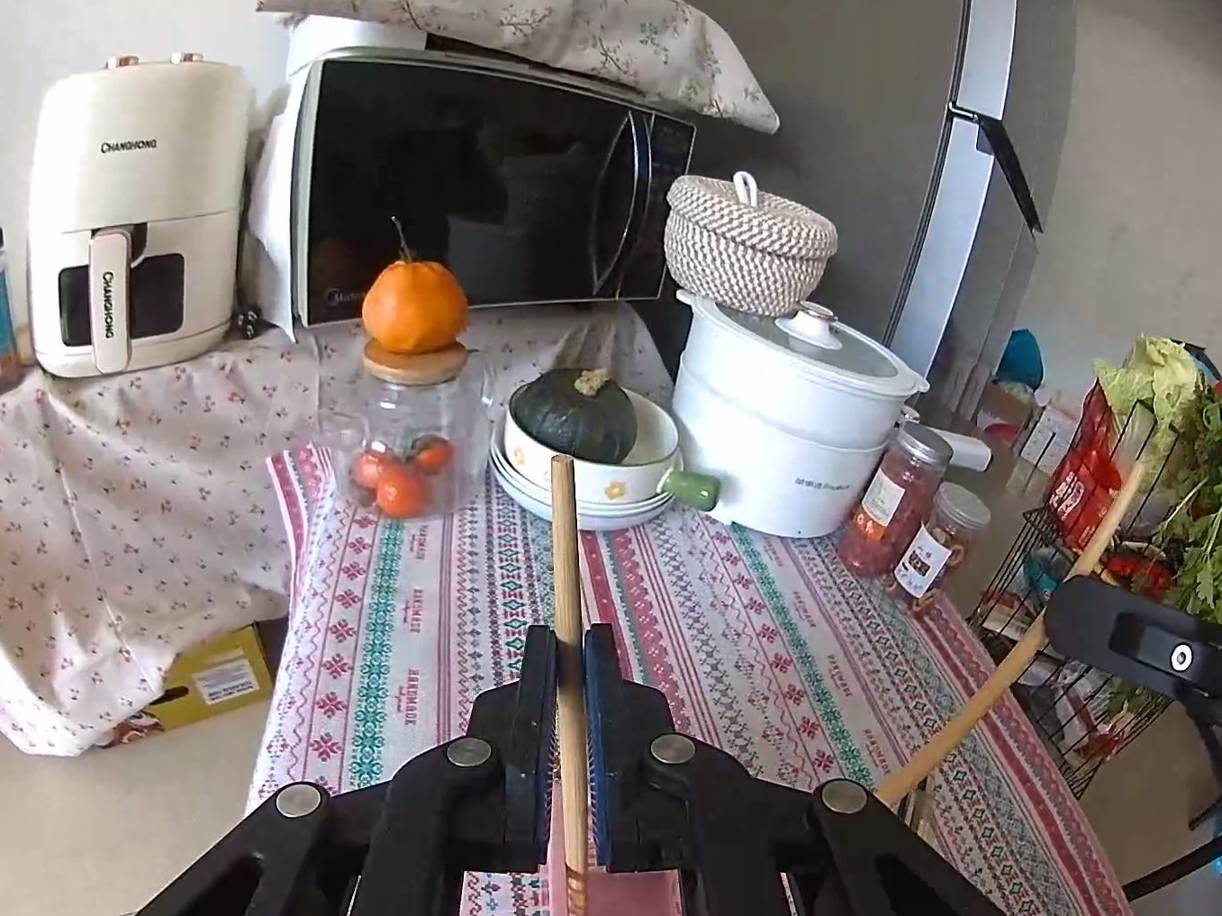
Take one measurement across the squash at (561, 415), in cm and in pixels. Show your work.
True size ~ 10.4 cm
Edge pixels: (512, 413), (636, 418)
Size in pixels = sqrt((636 - 512)**2 + (418 - 413)**2) = 124 px
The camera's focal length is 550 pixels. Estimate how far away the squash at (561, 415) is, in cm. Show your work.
Distance = focal length * true size / size in pixels = 550 * 10.4 / 124 = 46.1 cm
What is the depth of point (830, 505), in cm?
47.9
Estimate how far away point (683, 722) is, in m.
0.332
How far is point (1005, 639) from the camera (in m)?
0.510
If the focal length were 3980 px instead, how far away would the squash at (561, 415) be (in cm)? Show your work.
Distance = focal length * true size / size in pixels = 3980 * 10.4 / 124 = 333.8 cm
